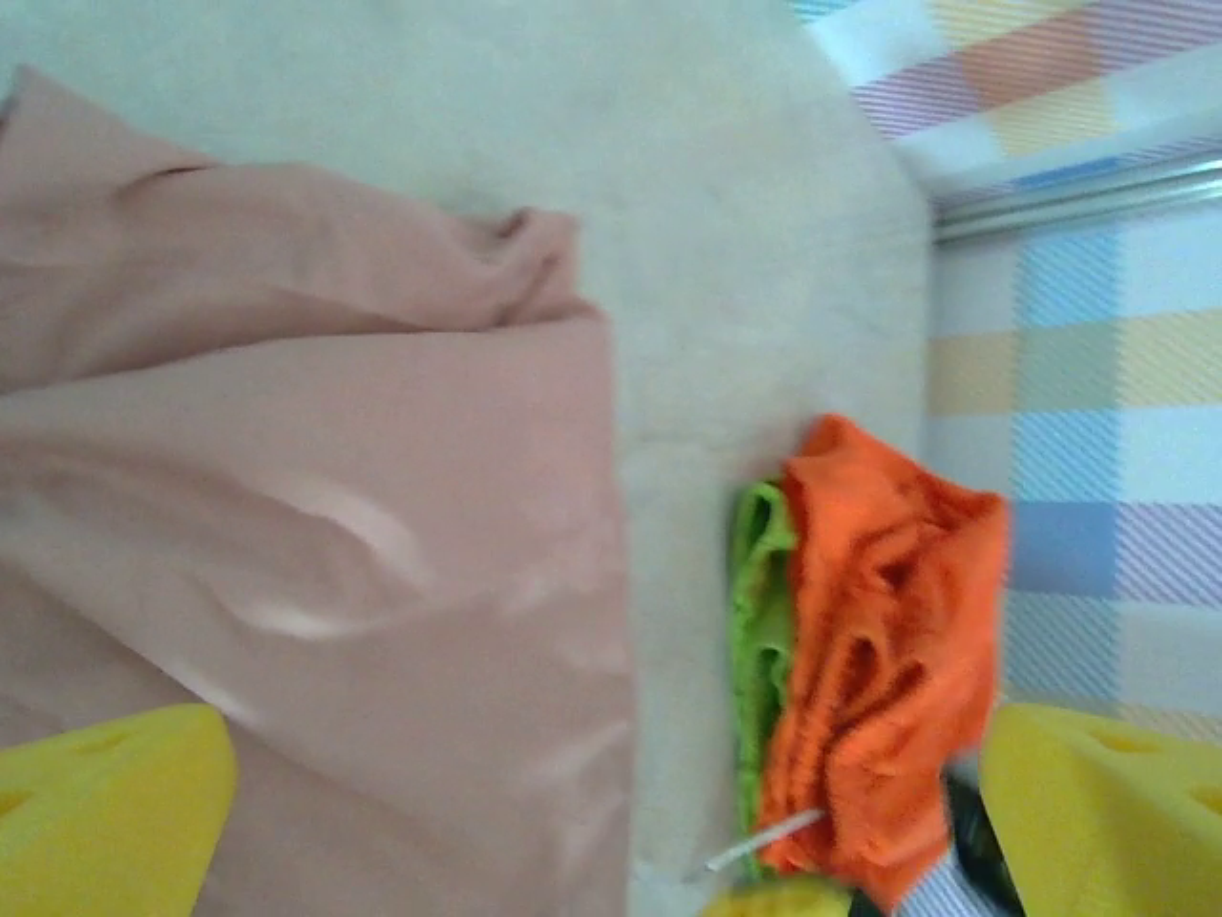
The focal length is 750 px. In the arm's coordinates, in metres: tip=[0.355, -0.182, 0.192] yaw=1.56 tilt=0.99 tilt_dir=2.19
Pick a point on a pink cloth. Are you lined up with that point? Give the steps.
Pink cloth: pixel (308, 449)
Spot straight below the gripper: (168, 633)
Gap right in the picture ≈ 0.030 m
Gap up in the picture ≈ 0.044 m
Picture right, in the arm's axes = (cos(yaw), sin(yaw)) = (cos(1.56), sin(1.56)) = (0.011, 1.000)
Picture up, in the arm's axes = (-sin(yaw), cos(yaw)) = (-1.000, 0.011)
Move = gap right × picture right + gap up × picture up = 0.030 × (0.011, 1.000) + 0.044 × (-1.000, 0.011) = (-0.044, 0.030) m
New position = tip + move = (0.355, -0.182) + (-0.044, 0.030) = (0.311, -0.152) m
Distance to move = √((-0.044)² + 0.030²) = 0.053 m
Lined up (within 0.02 m)? 0.053 ≥ 0.02, so no
